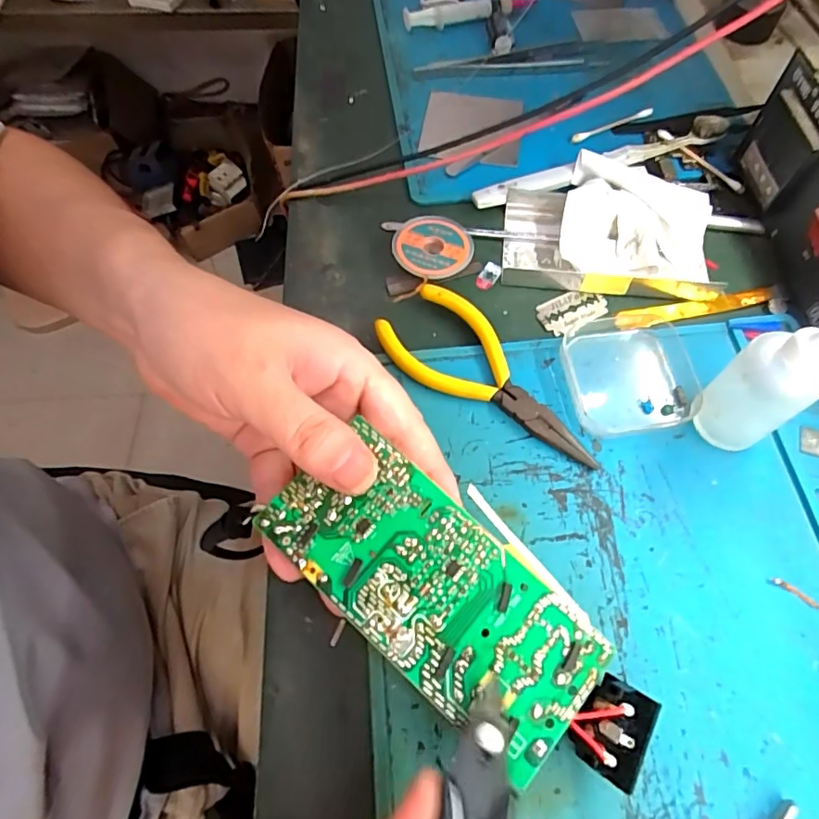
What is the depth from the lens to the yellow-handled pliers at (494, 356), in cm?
26.8
